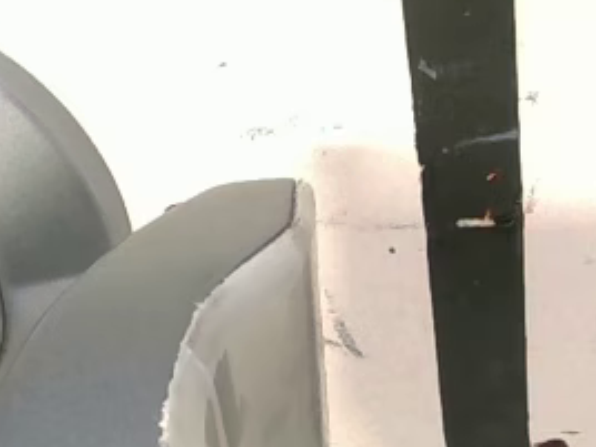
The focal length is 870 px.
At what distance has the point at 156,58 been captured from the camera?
0.567 ft

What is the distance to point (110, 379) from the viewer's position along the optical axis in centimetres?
8.2

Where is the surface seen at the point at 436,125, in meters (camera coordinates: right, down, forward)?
(0.027, -0.019, 0.171)

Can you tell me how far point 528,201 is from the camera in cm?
17.6

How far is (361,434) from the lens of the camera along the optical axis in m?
0.211

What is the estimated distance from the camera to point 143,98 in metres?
0.177

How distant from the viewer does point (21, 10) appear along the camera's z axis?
0.172 m

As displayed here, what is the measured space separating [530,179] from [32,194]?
0.099 meters

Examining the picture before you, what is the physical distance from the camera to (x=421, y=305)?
19.1 cm

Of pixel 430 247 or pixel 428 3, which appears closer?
pixel 428 3

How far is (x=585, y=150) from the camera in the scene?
169mm

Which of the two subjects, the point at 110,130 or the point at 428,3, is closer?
the point at 428,3

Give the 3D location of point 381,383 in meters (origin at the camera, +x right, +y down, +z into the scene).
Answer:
(0.020, 0.038, 0.202)

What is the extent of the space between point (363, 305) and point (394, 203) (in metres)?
0.026

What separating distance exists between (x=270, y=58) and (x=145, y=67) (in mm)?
25

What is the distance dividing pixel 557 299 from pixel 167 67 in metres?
0.094

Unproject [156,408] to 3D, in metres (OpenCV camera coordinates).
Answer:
(-0.013, 0.017, 0.078)

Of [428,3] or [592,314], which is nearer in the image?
[428,3]

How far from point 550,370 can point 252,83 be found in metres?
0.092

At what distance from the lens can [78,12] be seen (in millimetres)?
171

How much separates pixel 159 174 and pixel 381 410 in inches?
3.03
